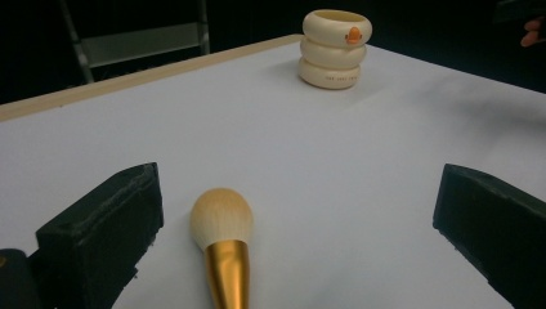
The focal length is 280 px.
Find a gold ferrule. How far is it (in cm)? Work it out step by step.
Position in the image: (225, 254)
Endpoints: (207, 274), (249, 274)
Size in the image = 249 - 207 = 42 px
Actual size: about 2.6 cm
Distance from the camera = focal length * actual size / size in the image = 280 * 2.6 / 42 = 17.3 cm
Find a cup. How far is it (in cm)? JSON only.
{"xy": [336, 28], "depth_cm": 38.1}
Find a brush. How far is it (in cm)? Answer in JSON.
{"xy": [220, 220], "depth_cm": 19.4}
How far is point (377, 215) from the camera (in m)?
0.246
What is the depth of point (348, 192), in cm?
26.6
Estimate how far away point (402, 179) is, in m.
0.286
